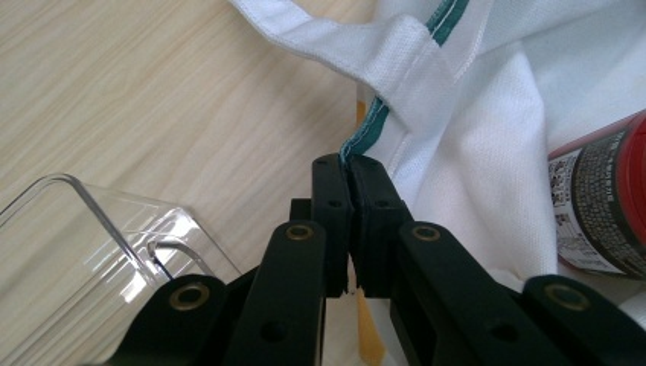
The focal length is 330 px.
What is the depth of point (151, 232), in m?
0.180
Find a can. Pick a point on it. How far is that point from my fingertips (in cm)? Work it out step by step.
Where the fingertips would meet: at (352, 189), depth ≈ 11.2 cm
Can: at (598, 165), depth ≈ 11.6 cm
Forward = object depth − fingertip depth = 11.6 − 11.2 = 0.4 cm
Right of the fingertips ≈ 8.8 cm
Down from the fingertips ≈ -0.8 cm
Distance = √(forward² + right² + down²) = √(0.4² + 8.8² + (-0.8)²) = 8.8 cm
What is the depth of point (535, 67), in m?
0.173
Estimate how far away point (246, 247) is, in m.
0.173
